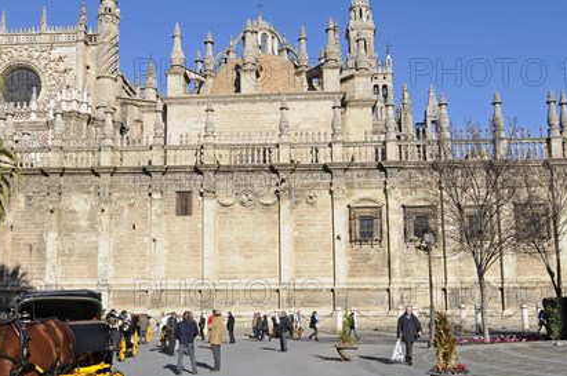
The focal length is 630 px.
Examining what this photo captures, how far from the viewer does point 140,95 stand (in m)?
62.5

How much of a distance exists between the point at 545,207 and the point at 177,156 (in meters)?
19.2

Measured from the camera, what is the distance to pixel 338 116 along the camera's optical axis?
35.2m

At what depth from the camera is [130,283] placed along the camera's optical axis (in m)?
32.9

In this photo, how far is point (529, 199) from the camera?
96.1 feet

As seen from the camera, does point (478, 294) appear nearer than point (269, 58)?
Yes

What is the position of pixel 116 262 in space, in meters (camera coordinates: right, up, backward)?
(-8.94, -3.99, -33.37)

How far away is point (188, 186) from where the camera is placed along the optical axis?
112ft

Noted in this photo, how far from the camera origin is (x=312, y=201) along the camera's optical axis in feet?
111

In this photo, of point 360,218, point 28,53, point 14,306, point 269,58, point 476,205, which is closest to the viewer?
point 14,306

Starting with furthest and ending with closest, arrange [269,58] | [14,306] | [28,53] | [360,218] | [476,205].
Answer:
[28,53] → [269,58] → [360,218] → [476,205] → [14,306]

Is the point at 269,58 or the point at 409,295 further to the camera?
the point at 269,58

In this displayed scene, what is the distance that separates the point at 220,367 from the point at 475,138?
849 inches

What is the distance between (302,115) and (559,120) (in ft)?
47.7

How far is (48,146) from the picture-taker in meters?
35.5

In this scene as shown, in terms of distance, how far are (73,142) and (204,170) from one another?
8.44 meters

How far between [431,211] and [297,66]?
53.7ft

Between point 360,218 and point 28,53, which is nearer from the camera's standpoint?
point 360,218

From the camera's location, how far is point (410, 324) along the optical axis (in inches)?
689

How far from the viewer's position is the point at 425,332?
31103mm

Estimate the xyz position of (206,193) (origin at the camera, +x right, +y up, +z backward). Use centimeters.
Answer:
(-416, -30, -3385)

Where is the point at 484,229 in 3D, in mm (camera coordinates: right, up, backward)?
(8625, -1781, -27120)

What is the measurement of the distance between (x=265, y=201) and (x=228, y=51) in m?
17.2
